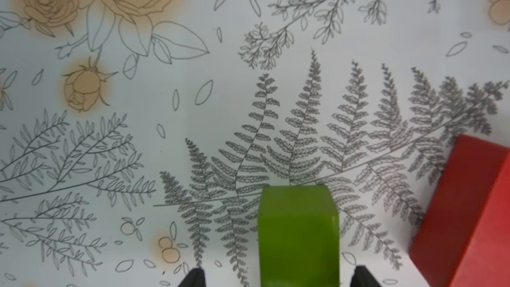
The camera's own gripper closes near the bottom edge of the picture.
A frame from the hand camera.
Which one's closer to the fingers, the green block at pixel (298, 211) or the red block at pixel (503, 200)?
green block
